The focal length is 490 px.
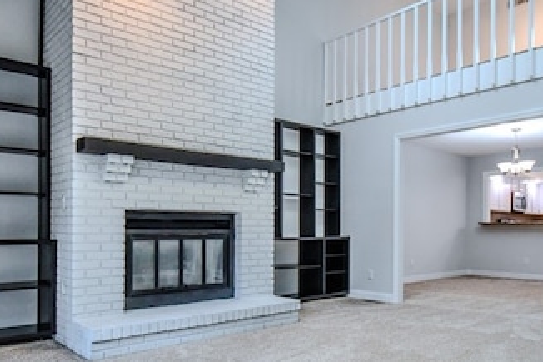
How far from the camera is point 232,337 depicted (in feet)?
13.2

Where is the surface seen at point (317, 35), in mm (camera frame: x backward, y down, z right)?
(-6857, -1956, 655)

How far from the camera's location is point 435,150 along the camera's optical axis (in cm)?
880

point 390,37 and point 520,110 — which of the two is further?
point 390,37

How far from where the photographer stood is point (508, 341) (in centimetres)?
370

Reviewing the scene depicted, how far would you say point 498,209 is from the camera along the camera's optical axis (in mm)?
10062

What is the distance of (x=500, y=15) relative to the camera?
324 inches

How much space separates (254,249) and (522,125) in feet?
14.2

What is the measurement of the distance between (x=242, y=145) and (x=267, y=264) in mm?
1236

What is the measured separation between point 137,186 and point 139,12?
1.47 metres

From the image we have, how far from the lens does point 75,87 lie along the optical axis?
4054mm

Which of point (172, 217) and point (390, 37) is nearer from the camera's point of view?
point (172, 217)

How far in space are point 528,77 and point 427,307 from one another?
2639 millimetres

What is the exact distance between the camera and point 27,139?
448 centimetres

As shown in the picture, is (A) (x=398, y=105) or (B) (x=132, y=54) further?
(A) (x=398, y=105)

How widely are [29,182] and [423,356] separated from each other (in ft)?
11.7

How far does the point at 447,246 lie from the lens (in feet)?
29.3

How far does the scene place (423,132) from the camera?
18.4 ft

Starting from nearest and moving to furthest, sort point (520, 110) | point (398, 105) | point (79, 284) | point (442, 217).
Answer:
point (79, 284)
point (520, 110)
point (398, 105)
point (442, 217)

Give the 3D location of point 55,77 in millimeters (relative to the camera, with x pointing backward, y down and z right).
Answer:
(-4360, -837, -1769)

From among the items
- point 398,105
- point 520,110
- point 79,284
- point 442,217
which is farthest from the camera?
point 442,217

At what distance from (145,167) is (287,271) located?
100 inches

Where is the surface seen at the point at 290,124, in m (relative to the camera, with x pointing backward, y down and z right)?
(-6.08, -0.67, 0.26)
